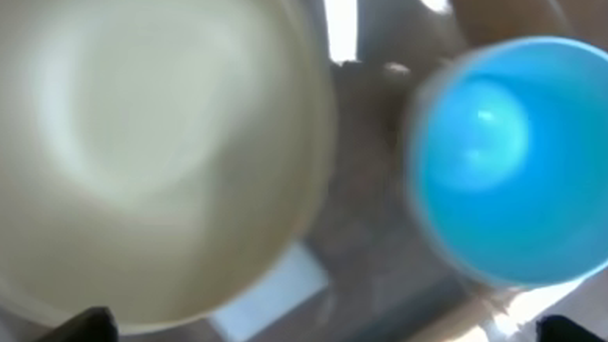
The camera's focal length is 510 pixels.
Question: So which is further, pixel <319, 314> or pixel <199, 111>?
Answer: That's pixel <319, 314>.

Question: Estimate the camera's range to pixel <396, 300>. I need it in millimeters.
Answer: That's 305 mm.

Question: closer one? pixel <543, 35> / pixel <193, 325>
Answer: Pixel <543, 35> is nearer the lens.

Question: Find the distance between pixel <55, 171> and the camera. I need it in millimeters.
Answer: Around 252 mm.

Question: the camera and pixel <257, 86> less than 190 mm apart?
Answer: No.

